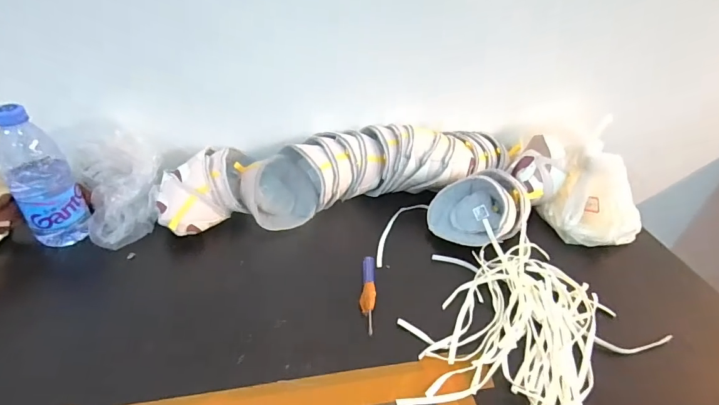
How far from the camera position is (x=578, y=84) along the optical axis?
742 millimetres

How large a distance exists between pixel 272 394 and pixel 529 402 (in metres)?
0.270

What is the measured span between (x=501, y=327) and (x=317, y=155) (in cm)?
36.5

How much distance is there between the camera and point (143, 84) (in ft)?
3.930

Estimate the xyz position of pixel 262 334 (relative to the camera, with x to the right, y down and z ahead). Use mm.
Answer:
(-146, 198, 616)

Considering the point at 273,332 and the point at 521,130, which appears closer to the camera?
the point at 273,332

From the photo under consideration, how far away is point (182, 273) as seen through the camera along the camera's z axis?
62.7 cm

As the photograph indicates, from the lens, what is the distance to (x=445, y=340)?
1.582ft

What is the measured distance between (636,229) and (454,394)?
0.415m

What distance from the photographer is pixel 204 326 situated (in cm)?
61.5

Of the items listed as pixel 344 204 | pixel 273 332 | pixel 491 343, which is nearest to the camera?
pixel 491 343

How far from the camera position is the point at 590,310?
52.8 centimetres

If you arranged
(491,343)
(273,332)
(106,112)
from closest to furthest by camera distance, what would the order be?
(491,343) < (273,332) < (106,112)

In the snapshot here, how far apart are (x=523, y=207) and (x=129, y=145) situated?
0.588 meters

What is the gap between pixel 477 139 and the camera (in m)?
0.722

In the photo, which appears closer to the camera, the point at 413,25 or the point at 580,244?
the point at 580,244

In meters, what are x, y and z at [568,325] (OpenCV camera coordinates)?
(0.261, 0.154, 0.513)

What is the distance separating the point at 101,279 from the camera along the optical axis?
58.7cm

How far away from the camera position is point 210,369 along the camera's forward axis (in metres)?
0.598

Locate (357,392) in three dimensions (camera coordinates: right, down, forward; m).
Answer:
(-0.002, 0.203, 0.440)

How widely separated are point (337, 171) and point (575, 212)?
38.4 centimetres

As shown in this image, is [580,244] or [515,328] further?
[580,244]

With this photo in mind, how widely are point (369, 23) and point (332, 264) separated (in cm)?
58.2
